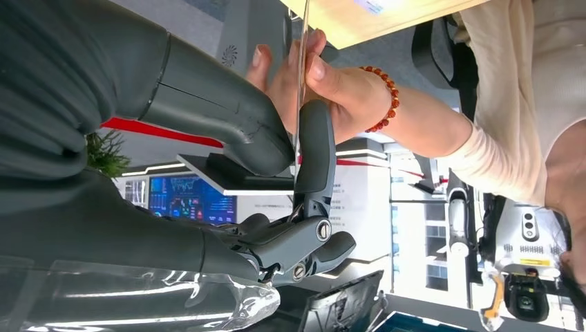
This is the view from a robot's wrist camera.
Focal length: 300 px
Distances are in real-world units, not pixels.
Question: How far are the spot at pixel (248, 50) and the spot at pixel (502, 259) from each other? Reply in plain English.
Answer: The vector from the spot at pixel (248, 50) to the spot at pixel (502, 259) has a length of 1.57 m.

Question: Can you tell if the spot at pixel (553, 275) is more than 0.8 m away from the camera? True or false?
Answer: True.

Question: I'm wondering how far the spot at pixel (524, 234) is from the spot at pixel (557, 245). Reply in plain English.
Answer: The vector from the spot at pixel (557, 245) to the spot at pixel (524, 234) has a length of 0.13 m.

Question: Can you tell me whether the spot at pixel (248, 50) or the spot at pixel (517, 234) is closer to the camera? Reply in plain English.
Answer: Between the spot at pixel (248, 50) and the spot at pixel (517, 234), the one that comes first in depth is the spot at pixel (248, 50).

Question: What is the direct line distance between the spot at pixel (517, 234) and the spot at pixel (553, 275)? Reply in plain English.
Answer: As the crow flies, the spot at pixel (517, 234) to the spot at pixel (553, 275) is 0.22 m.

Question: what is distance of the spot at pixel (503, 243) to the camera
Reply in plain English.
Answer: The scene depth at the spot at pixel (503, 243) is 1.49 m.

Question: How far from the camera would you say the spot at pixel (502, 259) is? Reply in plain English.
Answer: The camera sees the spot at pixel (502, 259) at a depth of 1.48 m.

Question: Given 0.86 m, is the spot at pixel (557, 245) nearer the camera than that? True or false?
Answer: False.

